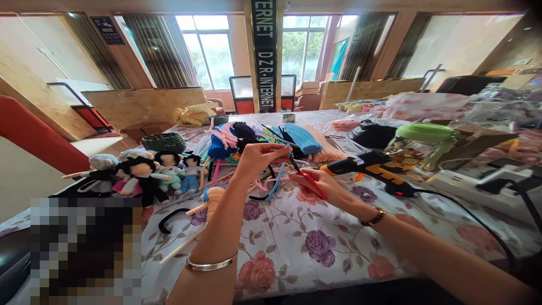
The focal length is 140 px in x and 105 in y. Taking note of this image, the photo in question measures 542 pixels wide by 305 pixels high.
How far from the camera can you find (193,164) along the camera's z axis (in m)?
0.370

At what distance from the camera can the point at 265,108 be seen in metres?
4.440

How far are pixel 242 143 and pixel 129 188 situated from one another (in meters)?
0.266

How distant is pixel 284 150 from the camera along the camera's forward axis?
0.801ft

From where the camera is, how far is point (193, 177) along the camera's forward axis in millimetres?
350

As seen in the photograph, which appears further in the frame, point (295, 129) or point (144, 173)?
point (295, 129)

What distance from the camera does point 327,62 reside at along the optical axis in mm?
3208

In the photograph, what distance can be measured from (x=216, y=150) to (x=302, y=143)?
26.1 cm

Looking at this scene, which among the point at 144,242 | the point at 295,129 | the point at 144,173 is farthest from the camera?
the point at 295,129

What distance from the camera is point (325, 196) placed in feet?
0.691

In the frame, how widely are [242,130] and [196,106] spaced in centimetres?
56.3

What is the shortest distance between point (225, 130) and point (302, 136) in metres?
0.267

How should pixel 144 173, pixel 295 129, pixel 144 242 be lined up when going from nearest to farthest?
pixel 144 242 < pixel 144 173 < pixel 295 129

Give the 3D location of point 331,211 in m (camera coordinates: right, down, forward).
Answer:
(0.129, 0.147, 0.262)

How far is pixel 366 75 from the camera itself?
2.304 m

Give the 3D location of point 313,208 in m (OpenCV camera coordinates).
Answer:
(0.097, 0.142, 0.272)

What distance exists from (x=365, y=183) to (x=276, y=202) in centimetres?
22.8

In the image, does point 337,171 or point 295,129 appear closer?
point 337,171

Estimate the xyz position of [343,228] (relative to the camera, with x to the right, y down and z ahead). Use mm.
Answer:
(133, 167, 231)

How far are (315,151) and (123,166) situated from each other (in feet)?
1.496

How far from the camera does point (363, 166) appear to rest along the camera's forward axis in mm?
276

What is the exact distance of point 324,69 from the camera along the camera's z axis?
11.173 ft

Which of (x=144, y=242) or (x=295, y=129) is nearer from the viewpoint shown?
(x=144, y=242)
